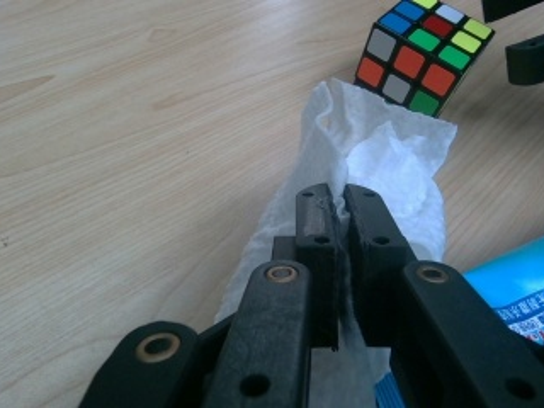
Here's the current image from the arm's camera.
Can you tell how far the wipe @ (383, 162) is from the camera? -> 0.127 meters
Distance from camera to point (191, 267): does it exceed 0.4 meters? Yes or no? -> no
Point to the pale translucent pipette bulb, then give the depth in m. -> pale translucent pipette bulb not found
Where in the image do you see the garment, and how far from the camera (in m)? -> not in view
